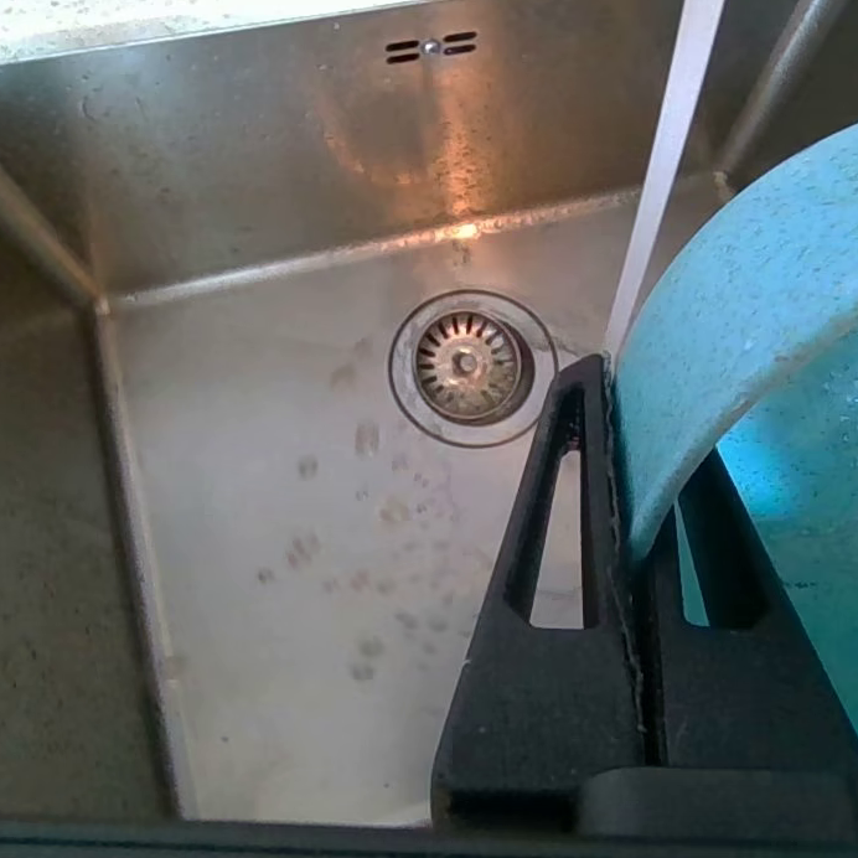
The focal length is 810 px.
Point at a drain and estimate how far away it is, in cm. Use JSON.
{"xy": [474, 363], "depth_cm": 56.0}
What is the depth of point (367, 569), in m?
0.509
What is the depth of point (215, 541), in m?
0.501
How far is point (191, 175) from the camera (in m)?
0.464
